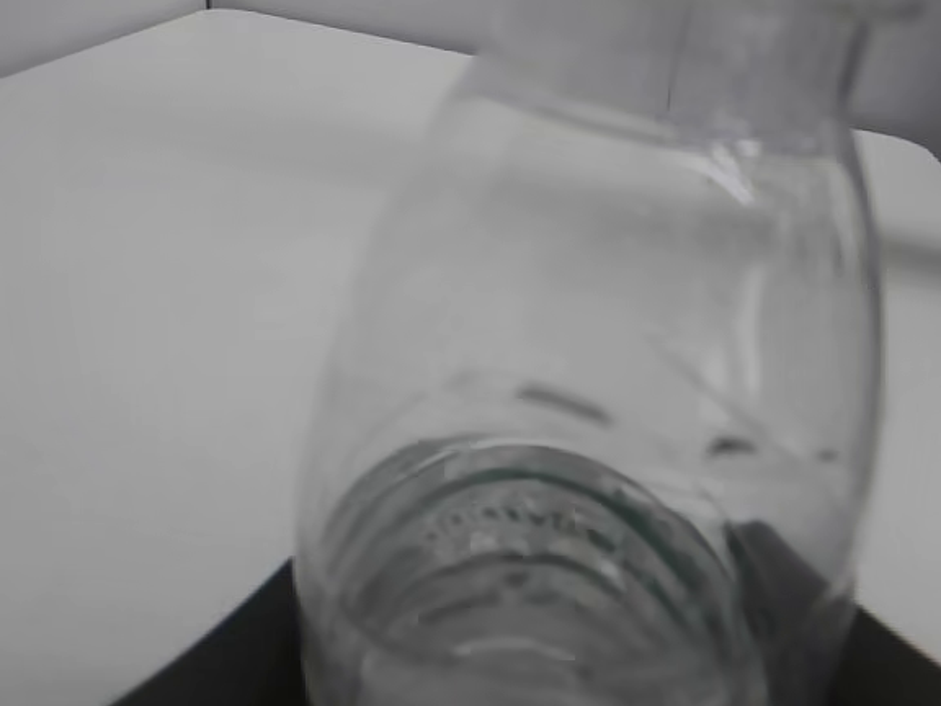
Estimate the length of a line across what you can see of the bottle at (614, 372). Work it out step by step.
Physical span ≈ 20.1 cm
Endpoints: (333, 348), (878, 395)
Apparent span = √((878 − 333)² + (395 − 348)²) = 547 px
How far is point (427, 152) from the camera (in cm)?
43.3
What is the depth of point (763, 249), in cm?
39.7
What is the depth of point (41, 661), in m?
0.164
